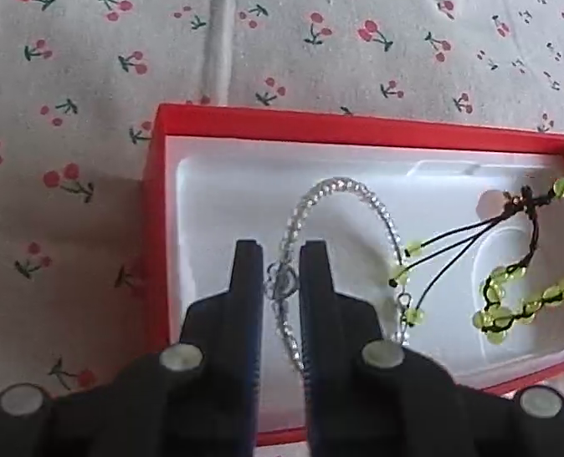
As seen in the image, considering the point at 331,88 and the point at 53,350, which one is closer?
the point at 53,350

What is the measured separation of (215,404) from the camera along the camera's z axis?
0.256 feet

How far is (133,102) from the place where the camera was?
0.185 metres

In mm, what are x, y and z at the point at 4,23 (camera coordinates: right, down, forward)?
(-114, -79, 176)

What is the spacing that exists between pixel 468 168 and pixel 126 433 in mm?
158

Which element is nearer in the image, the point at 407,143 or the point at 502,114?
the point at 407,143

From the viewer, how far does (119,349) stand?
0.531 ft

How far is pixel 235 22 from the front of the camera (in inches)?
8.25

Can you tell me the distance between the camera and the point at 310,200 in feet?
0.519

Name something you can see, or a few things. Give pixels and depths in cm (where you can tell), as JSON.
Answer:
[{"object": "clear bracelet", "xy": [341, 188]}, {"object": "red box", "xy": [382, 129], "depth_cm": 16.2}, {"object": "green bracelet", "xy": [551, 272]}]

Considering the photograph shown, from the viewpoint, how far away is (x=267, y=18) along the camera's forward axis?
21.4cm

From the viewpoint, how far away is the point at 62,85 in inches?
7.03

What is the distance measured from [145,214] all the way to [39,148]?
0.048 metres

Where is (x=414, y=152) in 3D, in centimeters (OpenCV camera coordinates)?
(4.7, -2.6, 17.5)

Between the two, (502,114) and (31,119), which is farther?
(502,114)

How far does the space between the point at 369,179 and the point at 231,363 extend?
10.4cm

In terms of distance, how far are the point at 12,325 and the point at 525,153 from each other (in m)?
0.201

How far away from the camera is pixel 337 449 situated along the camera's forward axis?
0.075 m
